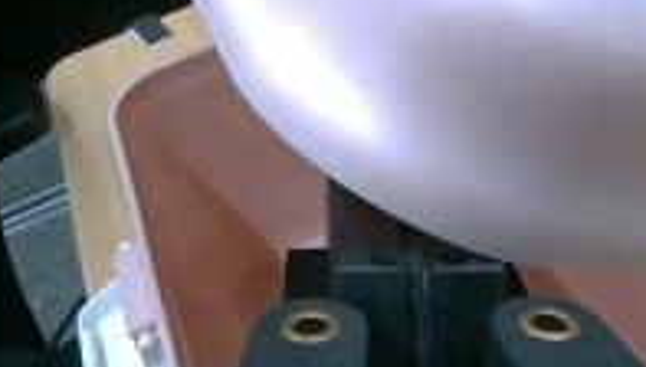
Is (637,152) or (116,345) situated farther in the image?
(116,345)

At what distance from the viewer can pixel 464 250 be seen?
0.085 m

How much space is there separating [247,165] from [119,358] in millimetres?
132

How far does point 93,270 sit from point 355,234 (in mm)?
337

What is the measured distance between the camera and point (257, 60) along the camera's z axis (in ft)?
0.289

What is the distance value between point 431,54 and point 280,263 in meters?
0.284

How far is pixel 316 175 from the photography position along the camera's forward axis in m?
0.344

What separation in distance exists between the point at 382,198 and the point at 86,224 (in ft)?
1.207

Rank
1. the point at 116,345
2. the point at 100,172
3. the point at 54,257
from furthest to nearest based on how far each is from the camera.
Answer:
the point at 54,257 > the point at 100,172 > the point at 116,345

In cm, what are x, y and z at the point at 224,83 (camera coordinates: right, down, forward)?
(-4.1, -4.1, 29.4)

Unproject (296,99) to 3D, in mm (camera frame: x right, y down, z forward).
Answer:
(-3, -10, 84)

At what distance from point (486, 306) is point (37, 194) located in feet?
4.140

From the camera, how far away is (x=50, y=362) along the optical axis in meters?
0.389

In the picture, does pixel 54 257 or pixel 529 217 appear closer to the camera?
pixel 529 217

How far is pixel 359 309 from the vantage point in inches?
3.16

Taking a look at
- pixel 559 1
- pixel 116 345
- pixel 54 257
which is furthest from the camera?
pixel 54 257

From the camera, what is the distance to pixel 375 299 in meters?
0.080

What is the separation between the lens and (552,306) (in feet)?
0.246

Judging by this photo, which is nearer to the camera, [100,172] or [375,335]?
[375,335]

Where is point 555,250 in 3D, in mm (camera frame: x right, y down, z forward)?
(28, 8, 86)

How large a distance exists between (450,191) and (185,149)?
0.766 feet

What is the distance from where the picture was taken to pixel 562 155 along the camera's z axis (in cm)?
8.0

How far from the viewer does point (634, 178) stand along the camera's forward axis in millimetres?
85
